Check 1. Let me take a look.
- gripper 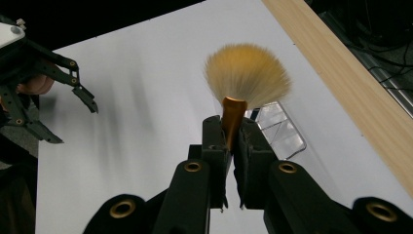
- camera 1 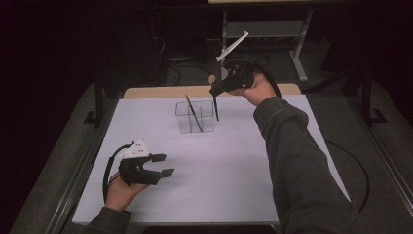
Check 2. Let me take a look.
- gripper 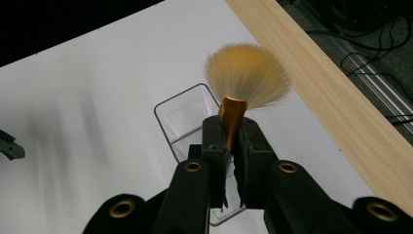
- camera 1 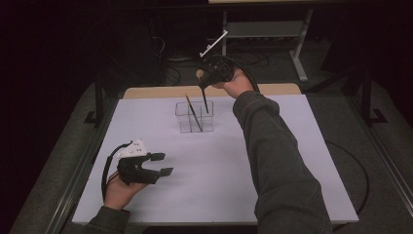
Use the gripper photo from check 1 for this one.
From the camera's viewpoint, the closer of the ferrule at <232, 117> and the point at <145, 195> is the ferrule at <232, 117>.
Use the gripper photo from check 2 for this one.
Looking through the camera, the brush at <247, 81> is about 3.2 in away.
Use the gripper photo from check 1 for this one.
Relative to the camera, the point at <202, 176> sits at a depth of 2.6 in.
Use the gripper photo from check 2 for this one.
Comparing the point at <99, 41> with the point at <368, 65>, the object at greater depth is the point at <368, 65>.
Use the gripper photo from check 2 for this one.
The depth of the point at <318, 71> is 14.2 in.
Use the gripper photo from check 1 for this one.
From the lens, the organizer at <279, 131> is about 10.2 in away.
